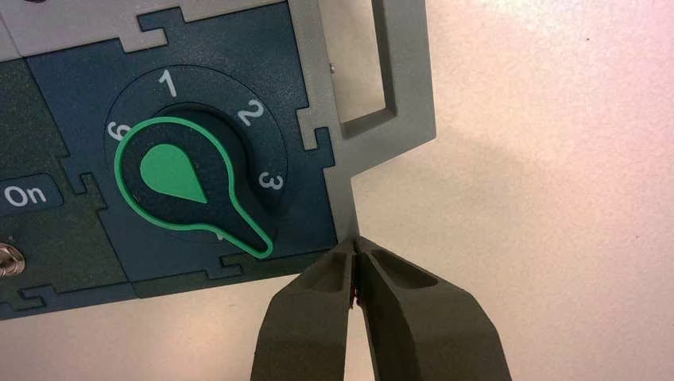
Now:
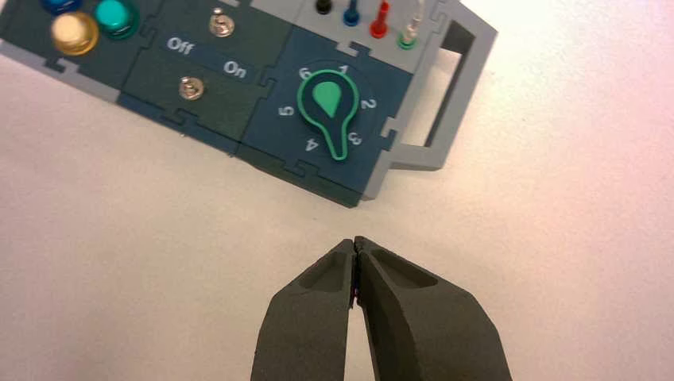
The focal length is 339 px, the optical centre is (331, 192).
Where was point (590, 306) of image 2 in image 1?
[593, 293]
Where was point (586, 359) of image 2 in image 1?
[569, 342]
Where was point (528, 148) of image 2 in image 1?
[570, 84]
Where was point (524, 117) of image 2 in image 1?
[580, 28]
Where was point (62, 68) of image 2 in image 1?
out of view
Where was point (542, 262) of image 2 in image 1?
[547, 245]
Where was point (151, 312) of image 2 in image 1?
hidden
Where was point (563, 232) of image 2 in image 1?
[587, 208]
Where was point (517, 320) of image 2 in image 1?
[498, 306]
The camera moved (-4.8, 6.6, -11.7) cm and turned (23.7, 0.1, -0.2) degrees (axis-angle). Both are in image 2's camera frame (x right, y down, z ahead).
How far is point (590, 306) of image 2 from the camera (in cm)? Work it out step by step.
Match in image 1: (593, 293)
Lens distortion: small
With the camera's turn undone = (593, 293) rotated by (-23.7, -0.1, 0.2) degrees = (658, 480)
Parallax in y = 480 − 306 = 174 px
Pixels from centre = 480 − 192 = 288 px
Depth = (focal length × move down − pixels from centre × move ahead) ÷ parallax = (339 × 6.6 − 288 × (-11.7)) ÷ 174 = (2237.4 − (-3369.6)) ÷ 174 = 5607 ÷ 174 = 32.2 cm
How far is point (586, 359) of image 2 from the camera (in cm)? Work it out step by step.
Match in image 1: (569, 342)
Lens distortion: small
With the camera's turn undone = (569, 342) rotated by (-23.7, -0.1, 0.2) degrees = (652, 564)
Parallax in y = 564 − 359 = 205 px
Pixels from centre = 564 − 192 = 372 px
Depth = (focal length × move down − pixels from centre × move ahead) ÷ parallax = (339 × 6.6 − 372 × (-11.7)) ÷ 205 = (2237.4 − (-4352.4)) ÷ 205 = 6589.8 ÷ 205 = 32.1 cm
